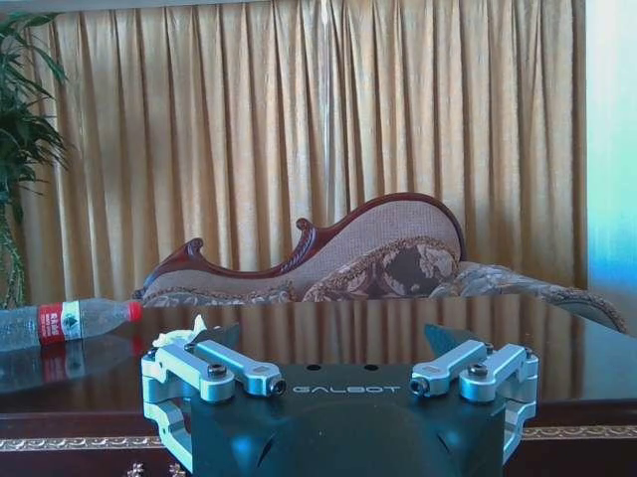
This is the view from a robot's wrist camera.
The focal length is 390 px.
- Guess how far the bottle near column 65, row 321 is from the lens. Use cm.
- approximately 59.2 cm
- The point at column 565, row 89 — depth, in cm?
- approximately 241.8 cm
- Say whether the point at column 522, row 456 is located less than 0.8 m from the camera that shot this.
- yes
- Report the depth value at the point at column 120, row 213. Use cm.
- approximately 253.6 cm
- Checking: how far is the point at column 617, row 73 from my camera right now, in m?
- approximately 1.819 m
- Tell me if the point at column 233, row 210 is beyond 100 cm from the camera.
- yes
